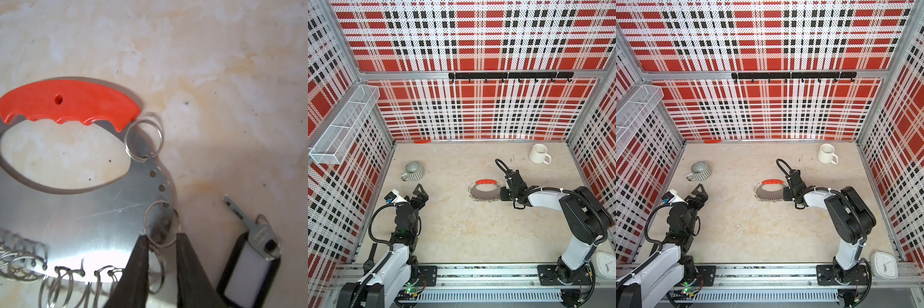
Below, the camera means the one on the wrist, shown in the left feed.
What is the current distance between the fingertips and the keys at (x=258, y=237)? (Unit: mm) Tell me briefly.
The Euclidean distance from the gripper fingertips to the keys at (x=258, y=237) is 52mm.

